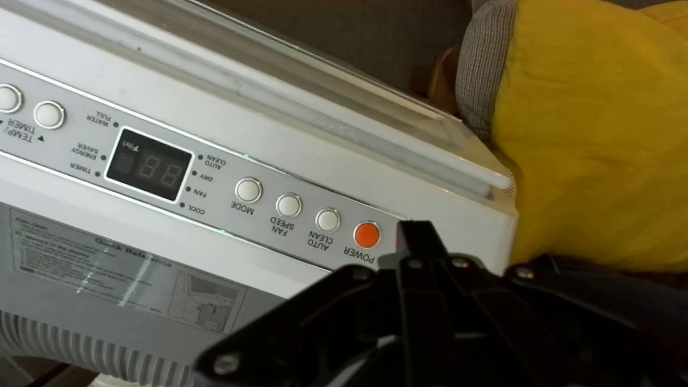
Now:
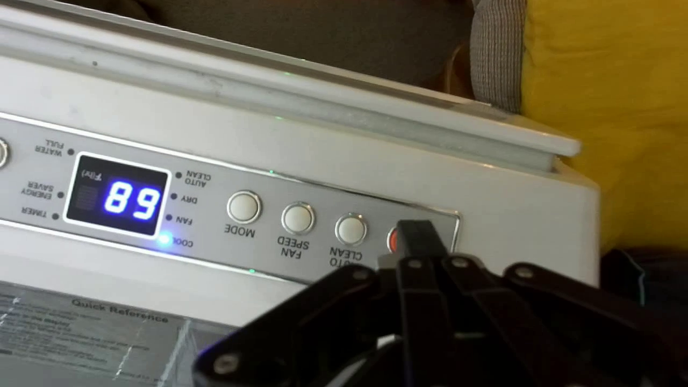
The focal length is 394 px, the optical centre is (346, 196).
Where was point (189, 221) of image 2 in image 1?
[204, 194]
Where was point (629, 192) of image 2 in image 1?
[564, 209]
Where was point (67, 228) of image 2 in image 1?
[106, 185]
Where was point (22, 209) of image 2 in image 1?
[71, 164]
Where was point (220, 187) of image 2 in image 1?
[232, 172]
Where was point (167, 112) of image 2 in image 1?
[198, 105]
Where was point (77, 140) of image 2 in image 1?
[122, 116]
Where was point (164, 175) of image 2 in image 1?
[189, 155]
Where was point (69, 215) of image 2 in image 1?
[108, 174]
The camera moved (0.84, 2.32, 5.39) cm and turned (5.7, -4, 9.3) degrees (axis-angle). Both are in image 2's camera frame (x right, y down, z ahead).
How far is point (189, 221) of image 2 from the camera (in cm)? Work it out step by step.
Same point in image 1: (204, 194)
Lens distortion: small
Without the rotation = (204, 194) rotated by (-5.7, 4, -9.3) degrees = (238, 253)
Parallax in x = 238 - 189 = 49 px
Pixels from centre = 238 - 346 = -108 px
Depth = (focal length * move right - pixels from centre * move ahead) / parallax = (394 * 0.84 - (-108) * 5.39) / 49 = (330.96 - (-582.12)) / 49 = 913.08 / 49 = 18.6 cm
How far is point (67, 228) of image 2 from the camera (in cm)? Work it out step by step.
Same point in image 1: (106, 185)
Lens distortion: small
Without the rotation = (106, 185) rotated by (-5.7, 4, -9.3) degrees = (145, 259)
Parallax in x = 145 - 67 = 78 px
Pixels from centre = 145 - 346 = -201 px
Depth = (focal length * move right - pixels from centre * move ahead) / parallax = (394 * 0.84 - (-201) * 5.39) / 78 = (330.96 - (-1083.39)) / 78 = 1414.35 / 78 = 18.1 cm
